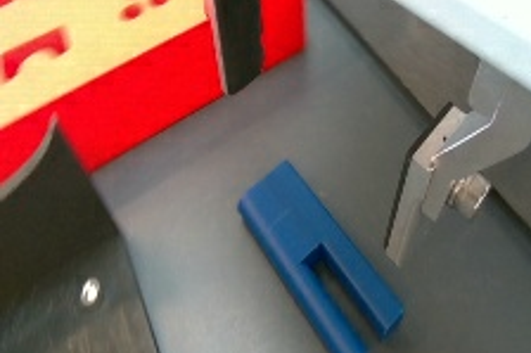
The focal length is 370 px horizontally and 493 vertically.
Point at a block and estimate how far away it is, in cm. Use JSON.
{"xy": [285, 216], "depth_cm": 21.5}
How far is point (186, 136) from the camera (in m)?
0.268
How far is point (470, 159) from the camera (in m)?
0.097
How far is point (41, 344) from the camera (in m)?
0.196
